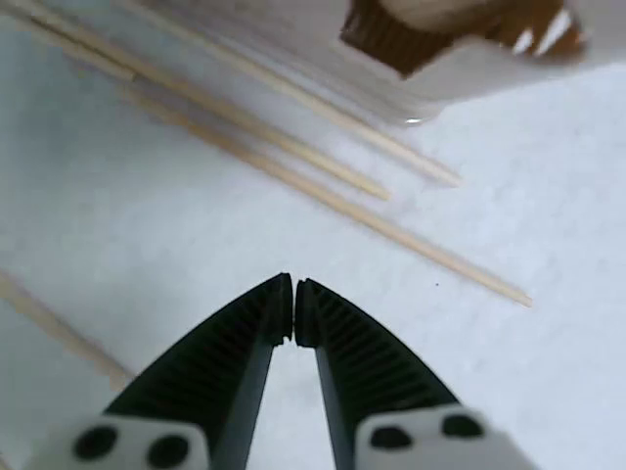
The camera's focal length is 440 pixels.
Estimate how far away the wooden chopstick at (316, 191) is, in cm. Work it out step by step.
Actual span ≈ 20.0 cm
Endpoints: (127, 93), (531, 304)
Span in the image = √((531 - 127)² + (304 - 93)²) = 456 px
Depth = focal length × actual span / span in the image = 440 × 20.0 / 456 = 19.3 cm
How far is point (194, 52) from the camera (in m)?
0.182
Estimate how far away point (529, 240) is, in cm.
20.1
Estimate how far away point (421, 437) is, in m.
0.075
